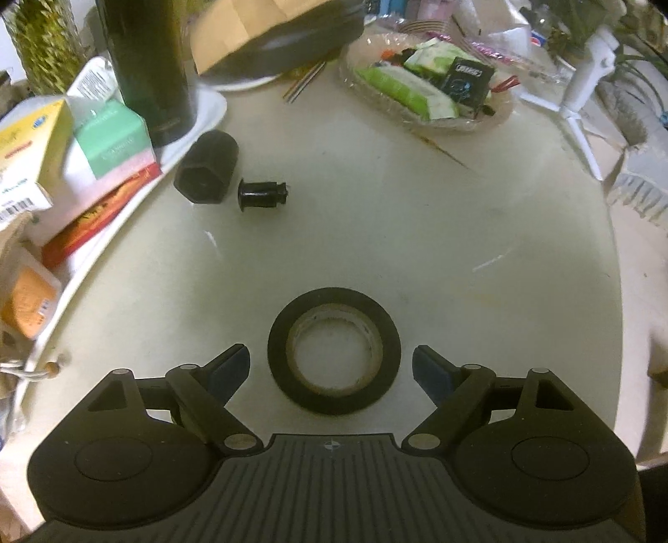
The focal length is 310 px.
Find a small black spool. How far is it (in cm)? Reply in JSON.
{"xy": [263, 194], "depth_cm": 21.3}
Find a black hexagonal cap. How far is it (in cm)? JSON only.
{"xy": [206, 173], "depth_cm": 20.1}
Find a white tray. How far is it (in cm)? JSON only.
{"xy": [204, 113], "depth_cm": 26.4}
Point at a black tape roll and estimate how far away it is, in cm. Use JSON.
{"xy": [334, 395], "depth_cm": 15.7}
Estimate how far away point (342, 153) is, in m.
0.26
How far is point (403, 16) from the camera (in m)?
0.41
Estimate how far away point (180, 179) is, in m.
0.20
